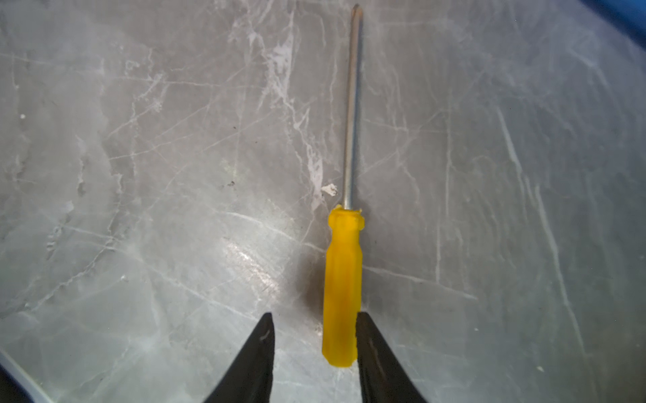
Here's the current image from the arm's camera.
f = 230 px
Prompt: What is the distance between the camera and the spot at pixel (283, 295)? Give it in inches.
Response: Maybe 4.8 inches.

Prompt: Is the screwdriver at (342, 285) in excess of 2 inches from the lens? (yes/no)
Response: yes

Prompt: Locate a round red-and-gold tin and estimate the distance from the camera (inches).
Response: I don't see the round red-and-gold tin anywhere in the frame.

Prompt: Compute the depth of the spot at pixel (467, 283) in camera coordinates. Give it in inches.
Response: The spot at pixel (467, 283) sits about 4.6 inches away.

